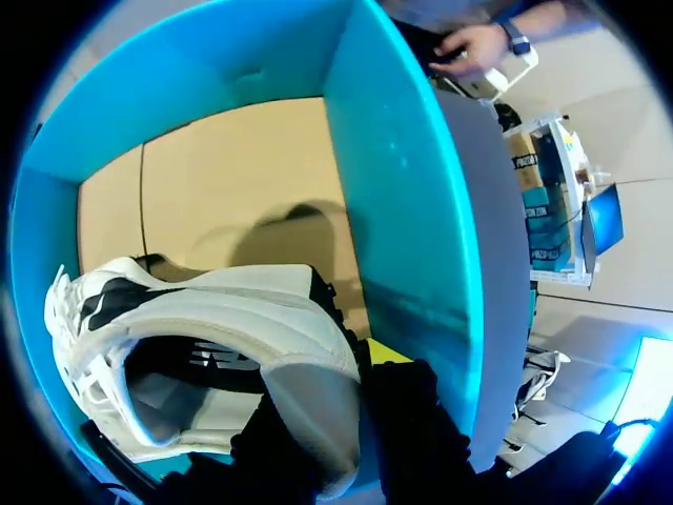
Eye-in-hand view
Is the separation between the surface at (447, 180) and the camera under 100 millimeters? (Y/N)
Y.
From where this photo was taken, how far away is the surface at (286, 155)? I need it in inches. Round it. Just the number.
7
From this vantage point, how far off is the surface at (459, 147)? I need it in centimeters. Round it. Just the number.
25
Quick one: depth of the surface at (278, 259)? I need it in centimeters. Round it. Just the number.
19
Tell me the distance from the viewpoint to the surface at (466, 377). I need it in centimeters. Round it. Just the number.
9
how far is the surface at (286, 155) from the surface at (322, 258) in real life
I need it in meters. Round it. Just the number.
0.10
